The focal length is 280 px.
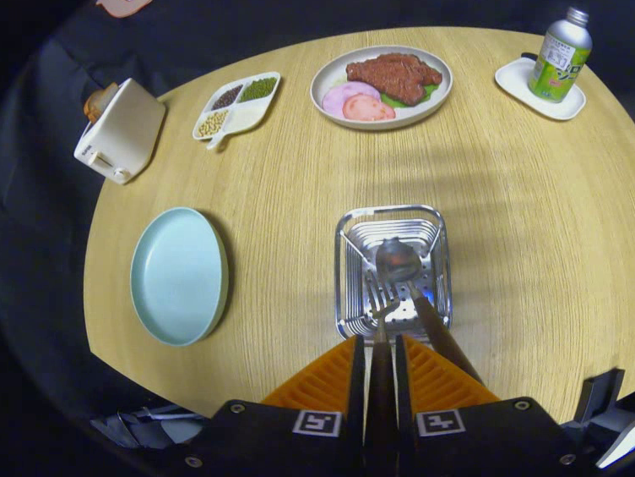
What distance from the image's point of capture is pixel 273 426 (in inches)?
2.52

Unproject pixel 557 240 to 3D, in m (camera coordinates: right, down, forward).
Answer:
(0.243, 0.005, 0.206)

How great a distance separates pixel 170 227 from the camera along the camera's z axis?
378 mm

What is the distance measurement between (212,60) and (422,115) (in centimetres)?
73.3

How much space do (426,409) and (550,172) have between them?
0.315 metres

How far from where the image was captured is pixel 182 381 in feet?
1.074

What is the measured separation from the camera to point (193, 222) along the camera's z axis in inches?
14.01

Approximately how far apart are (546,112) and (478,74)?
0.131 m

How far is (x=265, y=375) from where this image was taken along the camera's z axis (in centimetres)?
28.1

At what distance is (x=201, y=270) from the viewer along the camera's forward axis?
1.120ft

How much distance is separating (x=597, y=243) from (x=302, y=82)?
516 millimetres

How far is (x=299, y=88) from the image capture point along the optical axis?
1.337ft

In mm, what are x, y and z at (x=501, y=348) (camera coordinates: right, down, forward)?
(167, 125, 202)

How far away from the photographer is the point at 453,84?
12.02 inches

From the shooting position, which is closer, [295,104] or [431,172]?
[431,172]

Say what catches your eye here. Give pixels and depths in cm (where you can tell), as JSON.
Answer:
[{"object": "toaster", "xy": [120, 131]}, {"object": "green bottle", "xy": [561, 55], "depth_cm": 15.0}, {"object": "fork", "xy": [382, 309]}, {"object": "pale blue plate", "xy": [179, 276], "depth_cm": 35.6}, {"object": "spoon", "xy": [397, 260]}, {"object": "wire cutlery holder", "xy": [348, 251]}]

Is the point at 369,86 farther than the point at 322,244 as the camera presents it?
Yes
